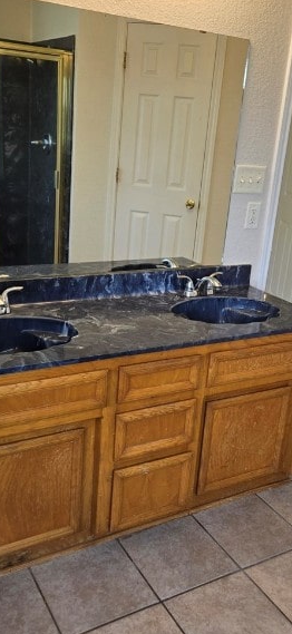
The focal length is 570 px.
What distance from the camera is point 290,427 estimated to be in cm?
226

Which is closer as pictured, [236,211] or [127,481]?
[127,481]

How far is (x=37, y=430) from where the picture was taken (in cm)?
164

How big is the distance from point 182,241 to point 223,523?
1119 mm

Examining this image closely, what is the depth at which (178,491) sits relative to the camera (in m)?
2.01

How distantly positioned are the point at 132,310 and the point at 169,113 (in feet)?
2.54

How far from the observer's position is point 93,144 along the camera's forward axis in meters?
2.05

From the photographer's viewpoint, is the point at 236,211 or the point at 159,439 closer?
the point at 159,439

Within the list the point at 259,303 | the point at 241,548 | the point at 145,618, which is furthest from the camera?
the point at 259,303

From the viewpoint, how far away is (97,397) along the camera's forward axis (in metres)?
1.70

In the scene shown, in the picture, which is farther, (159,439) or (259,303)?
(259,303)

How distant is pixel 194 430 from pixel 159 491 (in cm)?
24

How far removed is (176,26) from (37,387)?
1431mm

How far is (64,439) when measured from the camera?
66.7 inches

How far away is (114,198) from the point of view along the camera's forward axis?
215 cm

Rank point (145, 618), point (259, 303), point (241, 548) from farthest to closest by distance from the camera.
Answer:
point (259, 303) > point (241, 548) > point (145, 618)

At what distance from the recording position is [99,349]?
165 cm

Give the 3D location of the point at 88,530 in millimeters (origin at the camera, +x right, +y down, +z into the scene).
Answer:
(-189, 705, 1878)

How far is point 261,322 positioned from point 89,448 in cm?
77

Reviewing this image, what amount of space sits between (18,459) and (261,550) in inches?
36.6

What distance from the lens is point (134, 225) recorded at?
222cm

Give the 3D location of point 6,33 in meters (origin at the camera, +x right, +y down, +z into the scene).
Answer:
(-0.44, -0.89, 1.81)

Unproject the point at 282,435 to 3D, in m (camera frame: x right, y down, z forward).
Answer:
(0.54, 0.47, 2.25)
